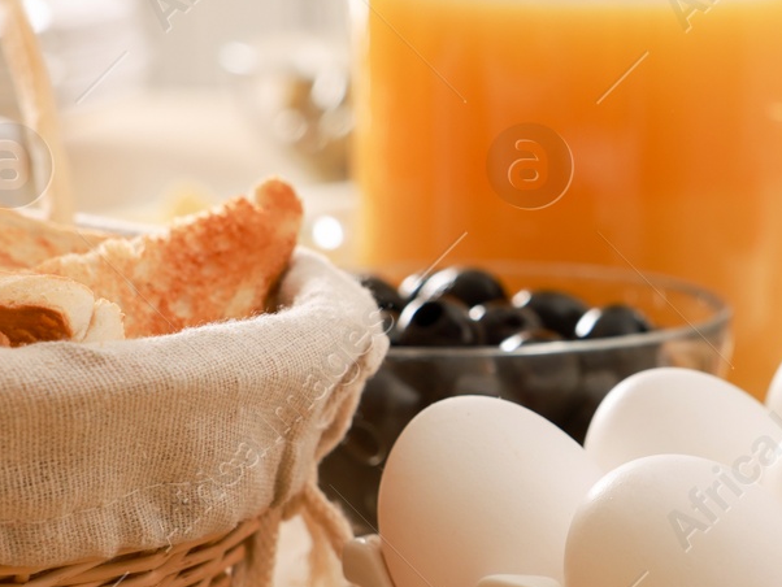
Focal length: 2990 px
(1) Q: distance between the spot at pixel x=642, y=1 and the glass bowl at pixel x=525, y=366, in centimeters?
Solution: It comes to 17.4 cm.
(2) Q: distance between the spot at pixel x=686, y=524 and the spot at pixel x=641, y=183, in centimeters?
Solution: It comes to 25.6 cm.
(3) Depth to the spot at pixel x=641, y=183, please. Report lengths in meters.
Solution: It's 0.844 m away.
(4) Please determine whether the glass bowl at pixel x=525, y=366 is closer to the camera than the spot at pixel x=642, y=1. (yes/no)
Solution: yes
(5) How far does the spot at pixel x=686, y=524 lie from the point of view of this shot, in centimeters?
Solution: It's 60.4 cm away.
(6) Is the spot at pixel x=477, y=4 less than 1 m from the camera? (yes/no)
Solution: yes
